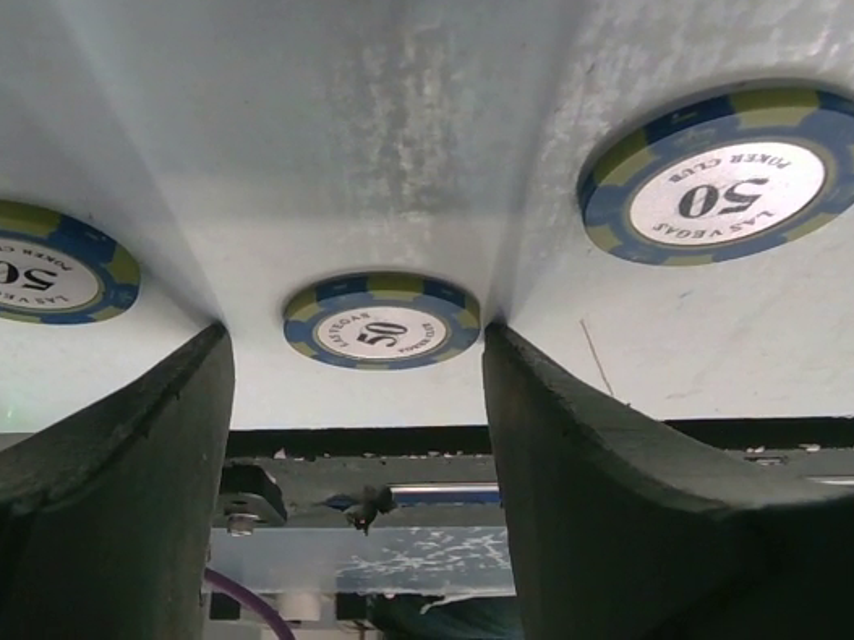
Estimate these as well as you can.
**Question:** left or right to line up w/ the chip at (13, 260)?
**Answer:** Left.

